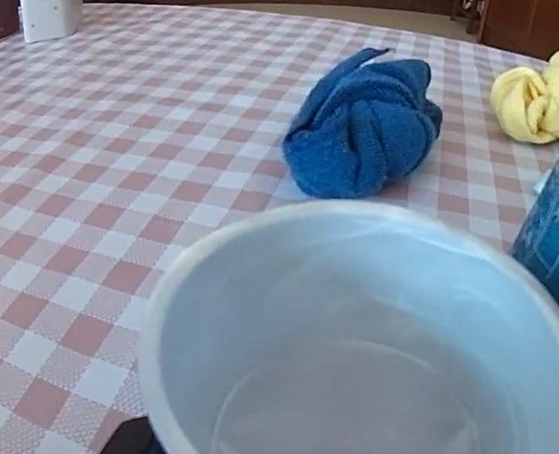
Relative to pixel [441, 429], how far back does the blue cloth located at [365, 134] sit (cm)? Answer: 7.9
What's the distance from my viewpoint to the blue paper cup located at [361, 379] (cm)? Answer: 11.9
Verify: pixel [332, 5] has smaller depth from the camera than the yellow cloth located at [543, 94]. Answer: no
is pixel [121, 344] more distant from the lens than pixel [553, 255] Answer: yes
What is the distance between the camera and pixel [511, 393] (cm)? Answer: 9.5
How far is pixel [248, 434] from where the picture was taken (cm)? Answer: 10.8
Not the pixel distance, the real one: how far is the blue cloth located at [365, 134] from the yellow cloth located at [543, 94] (cm)? Answer: 14.0
distance from camera to pixel [92, 189] (cm)? Answer: 21.6
